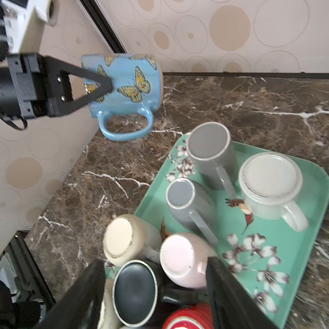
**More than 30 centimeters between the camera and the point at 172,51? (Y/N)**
Y.

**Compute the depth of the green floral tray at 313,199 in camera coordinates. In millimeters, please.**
319 millimeters.

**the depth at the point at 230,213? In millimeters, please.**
362 millimeters.

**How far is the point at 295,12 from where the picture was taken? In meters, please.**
0.385 meters.

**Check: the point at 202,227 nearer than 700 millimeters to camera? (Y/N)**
Y.

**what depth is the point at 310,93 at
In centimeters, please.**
40.8 centimeters.

